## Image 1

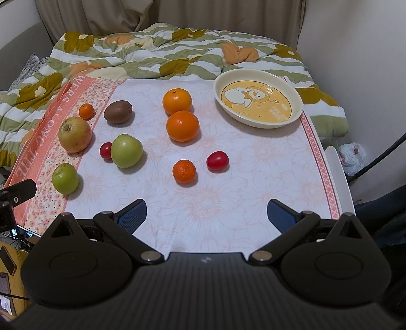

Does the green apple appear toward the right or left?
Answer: Left.
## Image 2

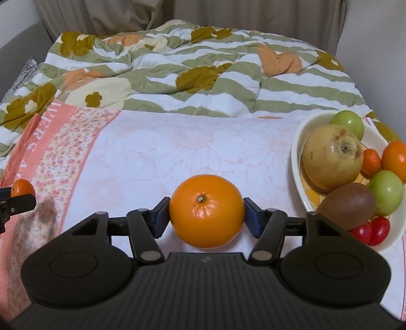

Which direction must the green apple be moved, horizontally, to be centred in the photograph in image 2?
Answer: Left.
